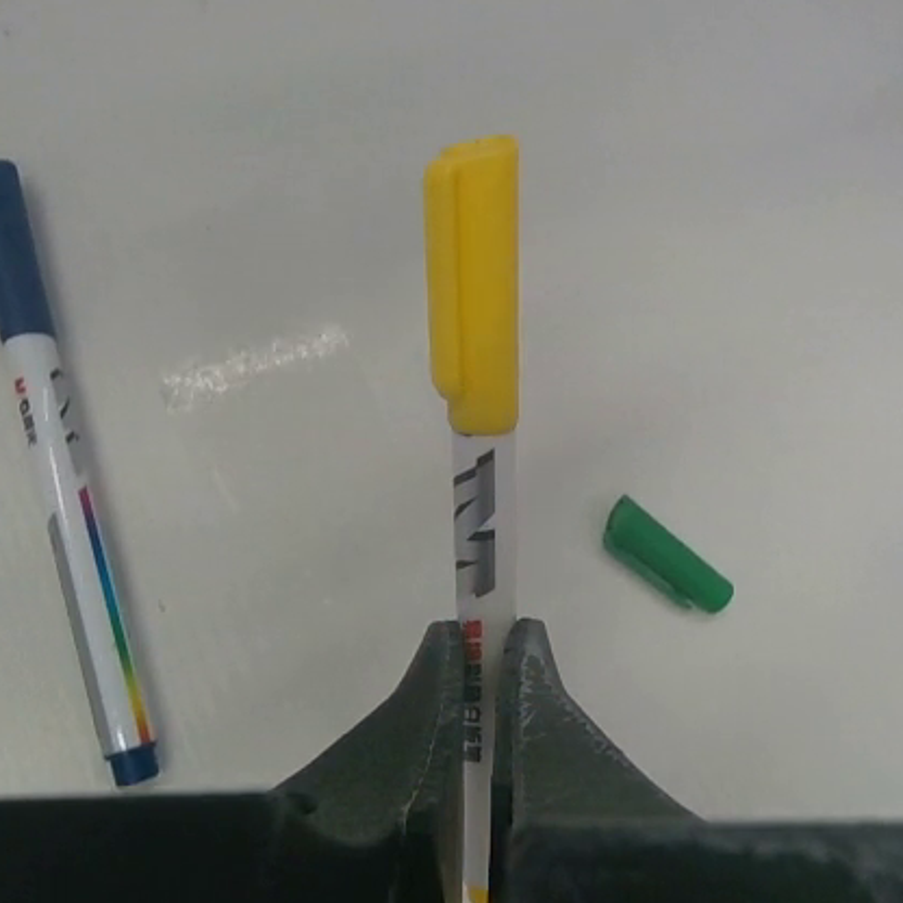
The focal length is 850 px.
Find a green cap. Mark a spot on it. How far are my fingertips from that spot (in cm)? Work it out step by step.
Where the fingertips would meet: at (491, 640), depth ~ 14.8 cm
Green cap: at (641, 543), depth ~ 23.0 cm
Forward = object depth - fingertip depth = 23.0 - 14.8 = 8.2 cm
Right of the fingertips ~ 3.6 cm
Down from the fingertips ~ -1.2 cm
Total distance = sqrt(forward**2 + right**2 + down**2) = sqrt(8.2**2 + 3.6**2 + (-1.2)**2) = 9.0 cm
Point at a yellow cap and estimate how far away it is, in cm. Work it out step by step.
Position in the image: (472, 181)
Edge pixels: (472, 142), (472, 433)
Apparent size = 433 - 142 = 291 px
Actual size ~ 4.0 cm
Depth = focal length * actual size / apparent size = 850 * 4.0 / 291 = 11.7 cm
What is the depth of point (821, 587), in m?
0.261
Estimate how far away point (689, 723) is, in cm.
23.4
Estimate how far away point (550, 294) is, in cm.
24.5
